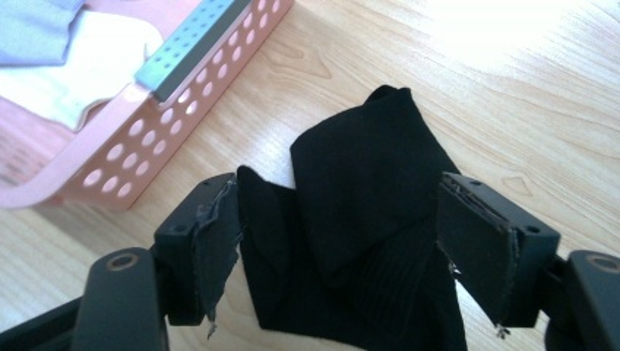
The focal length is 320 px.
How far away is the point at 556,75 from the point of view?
9.20 inches

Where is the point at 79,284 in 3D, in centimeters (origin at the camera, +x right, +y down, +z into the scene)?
(-13.4, 6.4, 18.4)

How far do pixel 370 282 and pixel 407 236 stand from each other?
3.1cm

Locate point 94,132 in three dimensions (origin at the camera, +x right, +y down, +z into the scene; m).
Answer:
(-0.083, -0.016, 0.121)

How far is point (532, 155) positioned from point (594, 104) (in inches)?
2.60

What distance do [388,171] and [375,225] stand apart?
0.106 feet

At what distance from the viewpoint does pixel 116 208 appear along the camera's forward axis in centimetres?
18.1

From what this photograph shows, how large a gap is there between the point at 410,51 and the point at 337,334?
0.649ft

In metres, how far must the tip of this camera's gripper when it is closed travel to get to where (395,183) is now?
0.07

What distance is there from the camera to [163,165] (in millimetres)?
200

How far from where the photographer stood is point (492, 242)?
2.85 inches

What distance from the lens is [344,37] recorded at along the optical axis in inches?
9.19

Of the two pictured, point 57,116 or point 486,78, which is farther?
point 486,78

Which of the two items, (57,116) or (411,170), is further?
(57,116)

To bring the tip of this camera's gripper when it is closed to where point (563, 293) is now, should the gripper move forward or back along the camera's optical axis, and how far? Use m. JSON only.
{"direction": "back", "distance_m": 0.051}

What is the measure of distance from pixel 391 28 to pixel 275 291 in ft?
0.66

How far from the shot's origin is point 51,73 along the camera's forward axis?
20.8cm

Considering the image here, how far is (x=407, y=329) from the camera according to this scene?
178 millimetres

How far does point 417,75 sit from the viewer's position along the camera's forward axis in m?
0.23

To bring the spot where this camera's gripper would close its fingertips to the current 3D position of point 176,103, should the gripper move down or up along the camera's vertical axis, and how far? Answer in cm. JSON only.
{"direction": "up", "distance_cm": 4.5}

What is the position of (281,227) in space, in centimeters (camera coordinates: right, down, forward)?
(-1.6, 3.0, 18.1)

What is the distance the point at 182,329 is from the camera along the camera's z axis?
0.18 metres

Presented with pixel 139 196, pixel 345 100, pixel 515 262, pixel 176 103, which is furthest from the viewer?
pixel 345 100

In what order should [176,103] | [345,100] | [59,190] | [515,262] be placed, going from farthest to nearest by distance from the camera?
[345,100] → [176,103] → [59,190] → [515,262]

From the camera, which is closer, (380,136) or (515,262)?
(515,262)

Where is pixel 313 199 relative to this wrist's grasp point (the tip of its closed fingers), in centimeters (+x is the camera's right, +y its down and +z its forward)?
(-0.7, 0.7, 6.2)

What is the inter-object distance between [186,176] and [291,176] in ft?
0.22
